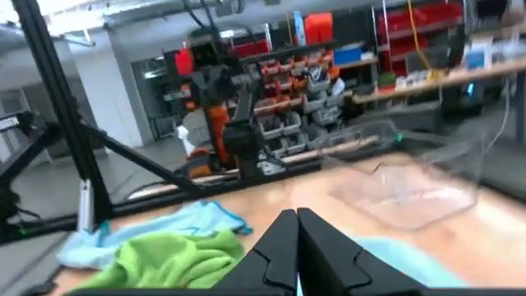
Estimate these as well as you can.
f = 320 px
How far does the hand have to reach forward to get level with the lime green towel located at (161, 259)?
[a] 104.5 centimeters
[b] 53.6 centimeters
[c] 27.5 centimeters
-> c
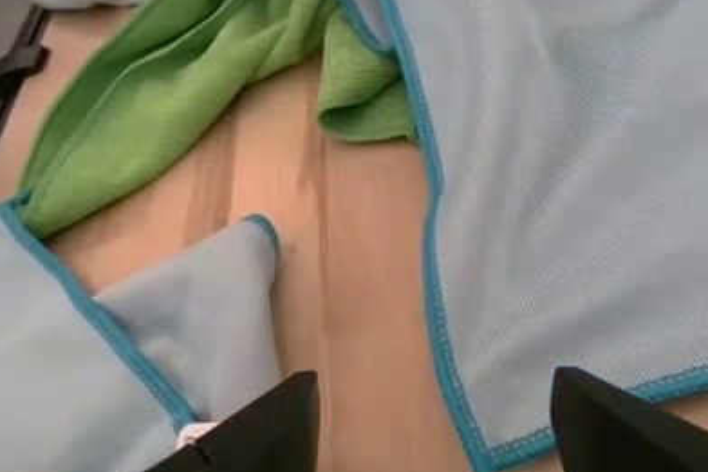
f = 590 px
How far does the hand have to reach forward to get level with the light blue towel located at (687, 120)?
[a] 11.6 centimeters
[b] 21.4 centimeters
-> a
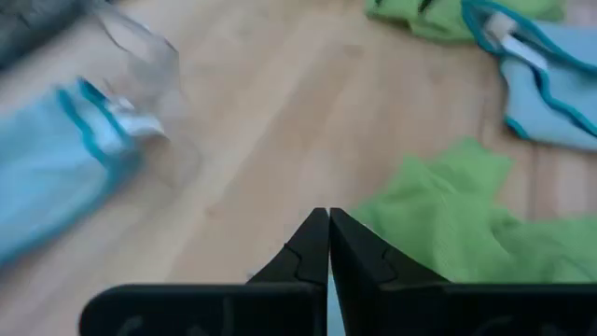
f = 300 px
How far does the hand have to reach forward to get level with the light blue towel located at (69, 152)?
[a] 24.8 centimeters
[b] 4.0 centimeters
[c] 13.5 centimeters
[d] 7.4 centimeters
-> c
